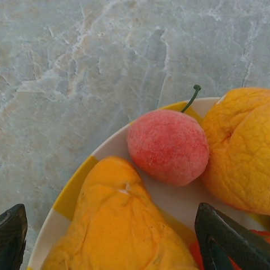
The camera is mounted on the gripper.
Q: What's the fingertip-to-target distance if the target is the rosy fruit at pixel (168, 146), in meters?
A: 0.040m
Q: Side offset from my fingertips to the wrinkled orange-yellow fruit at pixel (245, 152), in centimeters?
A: 5.8cm to the right
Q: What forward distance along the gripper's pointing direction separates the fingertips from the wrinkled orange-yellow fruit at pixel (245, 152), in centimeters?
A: 1.2cm
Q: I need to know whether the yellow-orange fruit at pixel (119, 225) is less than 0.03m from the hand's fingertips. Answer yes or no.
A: yes
